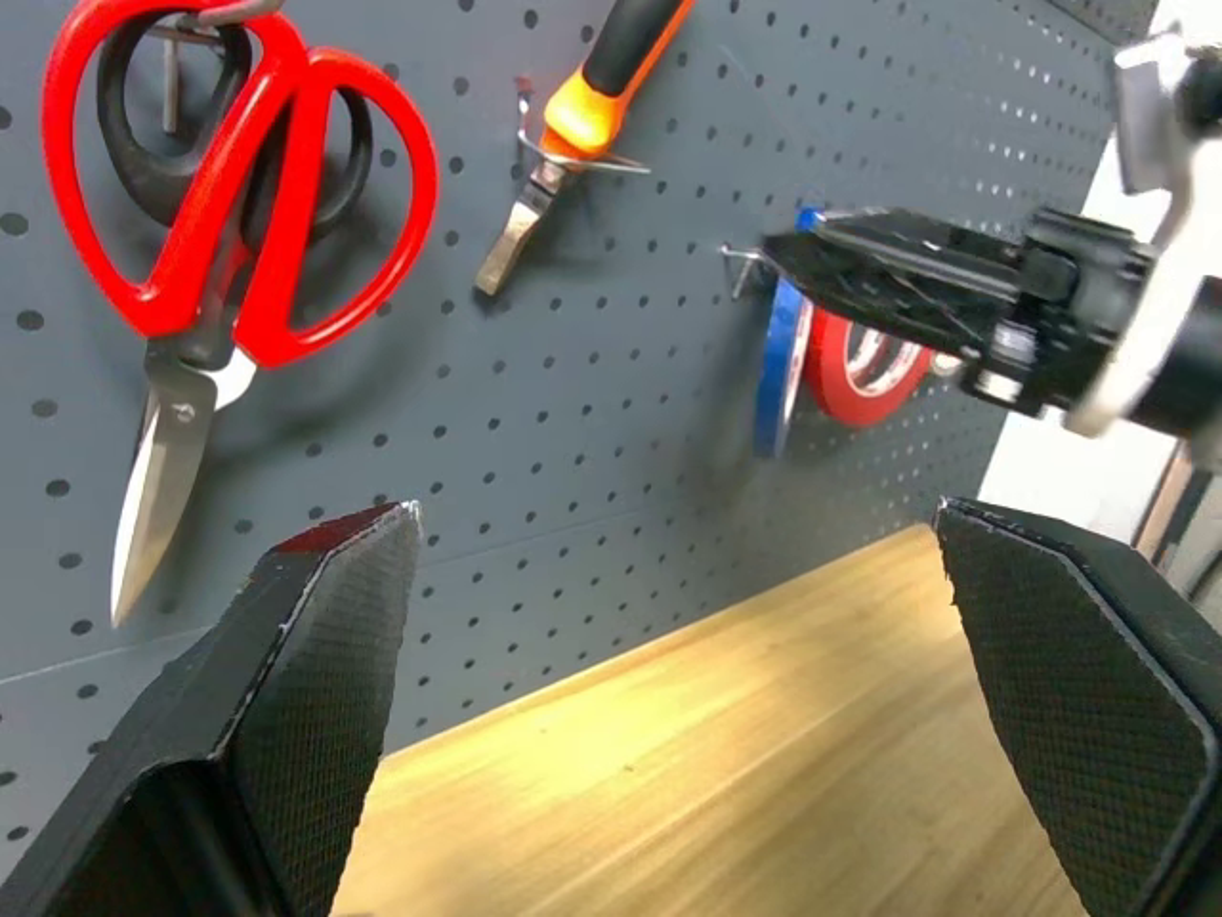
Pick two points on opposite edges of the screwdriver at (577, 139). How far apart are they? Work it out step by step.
Real span ≈ 2.2 cm
Edge pixels: (544, 120), (602, 154)
Span in pixels = √((602 - 544)² + (154 - 120)²) = 67 px
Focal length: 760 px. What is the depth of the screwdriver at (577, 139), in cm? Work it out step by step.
Distance = focal length × real span / span in pixels = 760 × 2.2 / 67 = 25.0 cm
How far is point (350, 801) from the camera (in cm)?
7.8
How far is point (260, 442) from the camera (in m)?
0.261
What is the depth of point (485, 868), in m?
0.306
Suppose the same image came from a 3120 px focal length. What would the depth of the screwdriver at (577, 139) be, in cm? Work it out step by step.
Distance = focal length × real span / span in pixels = 3120 × 2.2 / 67 = 102.4 cm
